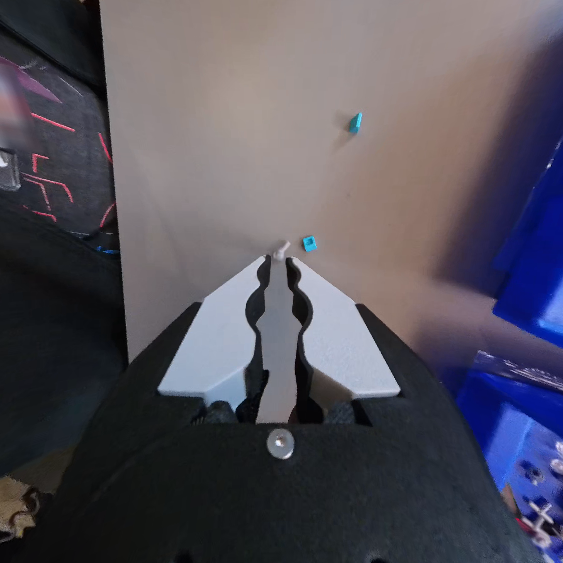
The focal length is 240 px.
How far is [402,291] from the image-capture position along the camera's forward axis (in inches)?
6.34

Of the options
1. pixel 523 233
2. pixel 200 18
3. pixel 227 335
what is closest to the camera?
pixel 227 335

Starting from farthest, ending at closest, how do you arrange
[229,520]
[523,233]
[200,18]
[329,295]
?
[200,18] → [523,233] → [329,295] → [229,520]

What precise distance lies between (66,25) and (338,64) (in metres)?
0.201

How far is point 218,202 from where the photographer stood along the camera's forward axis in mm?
179

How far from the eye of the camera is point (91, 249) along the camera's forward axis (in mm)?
188

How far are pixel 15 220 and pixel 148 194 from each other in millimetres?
80

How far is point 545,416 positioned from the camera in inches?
3.69

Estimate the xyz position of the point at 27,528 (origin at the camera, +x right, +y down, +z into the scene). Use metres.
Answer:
(-1.256, 1.221, 1.169)

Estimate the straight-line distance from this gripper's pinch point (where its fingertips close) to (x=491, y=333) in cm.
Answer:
14.5

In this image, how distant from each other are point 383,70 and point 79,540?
224 millimetres

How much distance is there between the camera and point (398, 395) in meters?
0.065

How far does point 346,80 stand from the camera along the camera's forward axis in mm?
151

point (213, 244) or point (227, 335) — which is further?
point (213, 244)

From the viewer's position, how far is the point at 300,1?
15.0 centimetres

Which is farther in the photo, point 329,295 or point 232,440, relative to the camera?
point 329,295

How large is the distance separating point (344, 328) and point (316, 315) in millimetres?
11

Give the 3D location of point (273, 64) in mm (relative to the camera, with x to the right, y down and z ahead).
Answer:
(-6, -146, 158)

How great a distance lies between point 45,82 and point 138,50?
67 mm

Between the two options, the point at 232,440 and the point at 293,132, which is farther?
the point at 293,132

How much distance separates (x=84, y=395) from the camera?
202 millimetres

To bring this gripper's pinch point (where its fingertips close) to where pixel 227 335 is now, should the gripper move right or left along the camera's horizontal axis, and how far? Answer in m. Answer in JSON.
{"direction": "left", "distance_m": 0.017}

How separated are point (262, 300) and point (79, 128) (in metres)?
0.204

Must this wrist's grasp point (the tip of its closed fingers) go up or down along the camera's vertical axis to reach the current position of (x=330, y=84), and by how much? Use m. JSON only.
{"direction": "up", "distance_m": 0.113}

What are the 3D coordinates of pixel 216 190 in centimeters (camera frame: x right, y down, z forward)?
(-4.9, -6.8, 17.8)

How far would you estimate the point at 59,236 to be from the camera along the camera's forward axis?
16.8 centimetres

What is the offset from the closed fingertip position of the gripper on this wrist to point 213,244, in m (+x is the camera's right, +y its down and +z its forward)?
(-0.052, -0.014, 0.032)
